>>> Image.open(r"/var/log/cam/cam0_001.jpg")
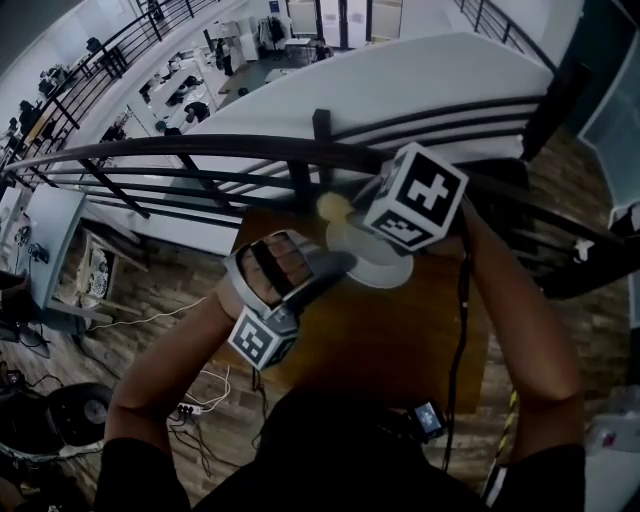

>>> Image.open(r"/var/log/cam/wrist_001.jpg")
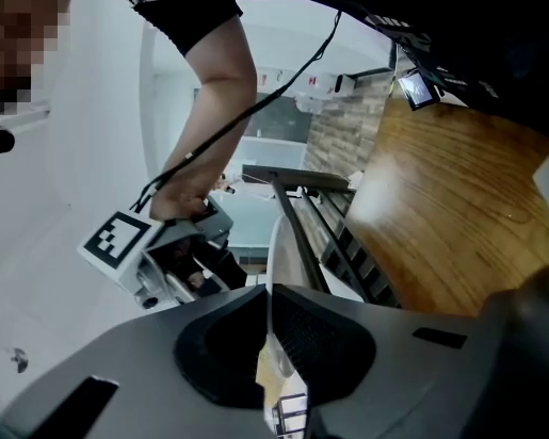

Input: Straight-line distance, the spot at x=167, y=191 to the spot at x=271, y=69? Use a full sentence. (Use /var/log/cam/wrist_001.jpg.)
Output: The 3D distance between the spot at x=167, y=191 and the spot at x=271, y=69 comes to 2845 millimeters.
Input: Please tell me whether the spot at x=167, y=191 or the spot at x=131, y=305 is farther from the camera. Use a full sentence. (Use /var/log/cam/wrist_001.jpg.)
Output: Looking at the spot at x=167, y=191 and the spot at x=131, y=305, the one further back is the spot at x=131, y=305.
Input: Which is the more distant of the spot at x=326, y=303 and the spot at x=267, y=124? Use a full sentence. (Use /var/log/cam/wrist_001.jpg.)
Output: Of the spot at x=326, y=303 and the spot at x=267, y=124, the more remote from the camera is the spot at x=267, y=124.
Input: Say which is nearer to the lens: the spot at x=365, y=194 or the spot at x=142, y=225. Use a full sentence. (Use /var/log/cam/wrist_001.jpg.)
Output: Depth-wise, of the spot at x=365, y=194 and the spot at x=142, y=225, the nearer is the spot at x=142, y=225.
